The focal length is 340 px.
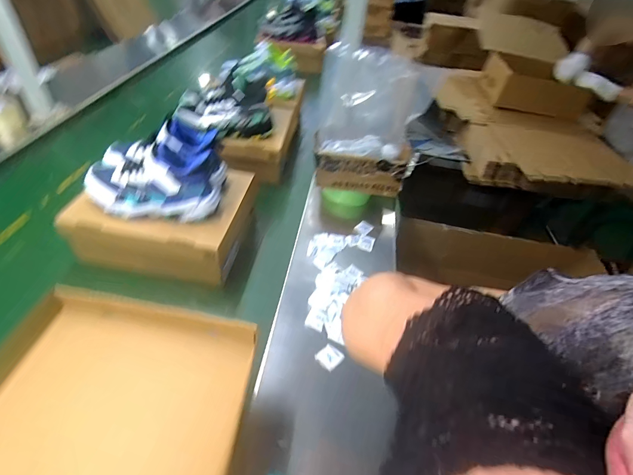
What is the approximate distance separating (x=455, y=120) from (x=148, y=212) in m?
1.137

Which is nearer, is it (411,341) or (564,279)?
(411,341)

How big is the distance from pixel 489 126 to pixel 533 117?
0.172 metres

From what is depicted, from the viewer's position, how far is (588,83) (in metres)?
1.213

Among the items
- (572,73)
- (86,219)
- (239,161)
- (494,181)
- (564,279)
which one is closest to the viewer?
(564,279)

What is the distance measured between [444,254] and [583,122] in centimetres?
72.2

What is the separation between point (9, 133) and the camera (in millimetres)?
1042

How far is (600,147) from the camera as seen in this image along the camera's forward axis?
1287 millimetres

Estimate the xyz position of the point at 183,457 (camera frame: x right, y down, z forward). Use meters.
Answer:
(-0.166, 0.274, 0.427)

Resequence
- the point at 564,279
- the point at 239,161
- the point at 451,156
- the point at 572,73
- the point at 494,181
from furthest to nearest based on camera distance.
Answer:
1. the point at 572,73
2. the point at 451,156
3. the point at 494,181
4. the point at 239,161
5. the point at 564,279

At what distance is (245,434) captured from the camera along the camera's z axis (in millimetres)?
499

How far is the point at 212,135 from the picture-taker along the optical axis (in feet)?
2.256

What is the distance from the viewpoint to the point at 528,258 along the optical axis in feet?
3.866

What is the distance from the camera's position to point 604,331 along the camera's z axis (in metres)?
0.195

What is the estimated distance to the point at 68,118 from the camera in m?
1.149

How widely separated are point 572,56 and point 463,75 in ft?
1.316

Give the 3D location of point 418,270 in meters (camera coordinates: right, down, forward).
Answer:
(0.380, 0.123, 1.273)

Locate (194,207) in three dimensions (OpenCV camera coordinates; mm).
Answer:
(-232, -58, 656)

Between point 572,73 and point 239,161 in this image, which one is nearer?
point 239,161

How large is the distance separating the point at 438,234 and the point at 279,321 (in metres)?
0.712

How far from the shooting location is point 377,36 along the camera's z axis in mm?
2454

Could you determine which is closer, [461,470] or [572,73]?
[461,470]

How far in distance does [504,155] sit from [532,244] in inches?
12.15
